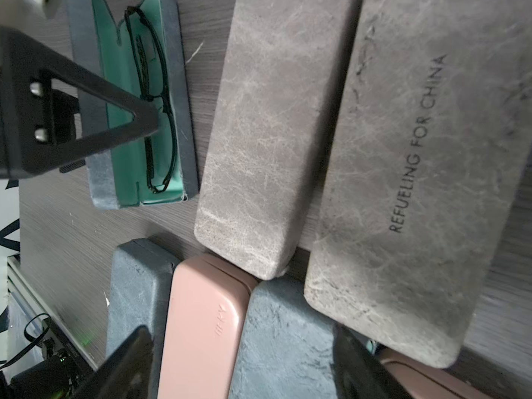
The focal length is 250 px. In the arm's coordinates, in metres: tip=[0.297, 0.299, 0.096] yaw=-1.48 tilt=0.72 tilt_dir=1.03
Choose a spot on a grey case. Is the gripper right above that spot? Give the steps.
Grey case: at (462, 34)
Going straight down, the gripper lands at: (302, 291)
Gap right in the image ≈ 0.061 m
Gap up in the image ≈ 0.104 m
Image right, in the arm's axes = (cos(yaw), sin(yaw)) = (cos(-1.48), sin(-1.48)) = (0.091, -0.996)
Image up, in the arm's axes = (-sin(yaw), cos(yaw)) = (0.996, 0.091)
Move = gap right * image right + gap up * image up = 0.061 * (0.091, -0.996) + 0.104 * (0.996, 0.091) = (0.109, -0.051) m
Goal = tip + move = (0.297, 0.299) + (0.109, -0.051) = (0.406, 0.248) m
Distance to move = sqrt(0.109^2 + (-0.051)^2) = 0.120 m
Lined up (within 0.02 m)? 0.120 >= 0.02, so no
